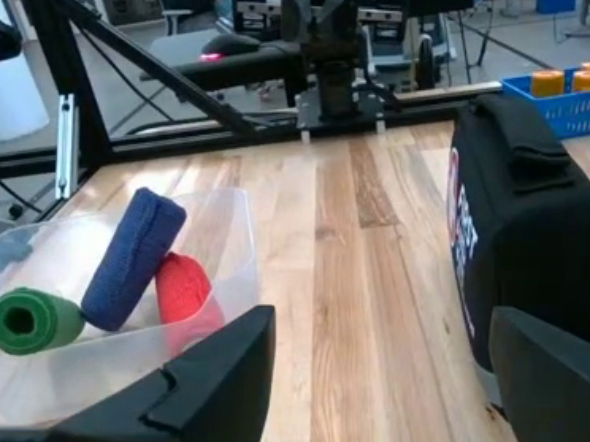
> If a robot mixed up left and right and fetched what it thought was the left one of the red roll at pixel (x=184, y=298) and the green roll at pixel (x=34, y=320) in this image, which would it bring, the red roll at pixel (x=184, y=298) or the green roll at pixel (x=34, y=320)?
The red roll
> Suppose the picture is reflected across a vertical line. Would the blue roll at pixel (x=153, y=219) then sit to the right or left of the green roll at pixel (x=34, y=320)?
Left
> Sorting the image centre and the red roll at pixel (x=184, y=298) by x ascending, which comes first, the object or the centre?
The object
